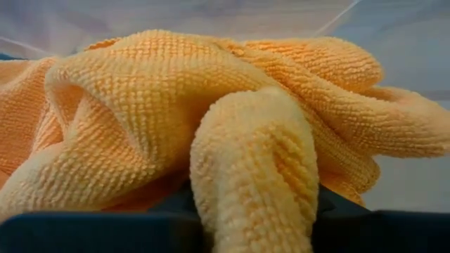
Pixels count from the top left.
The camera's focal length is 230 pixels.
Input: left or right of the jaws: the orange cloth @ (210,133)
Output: Left
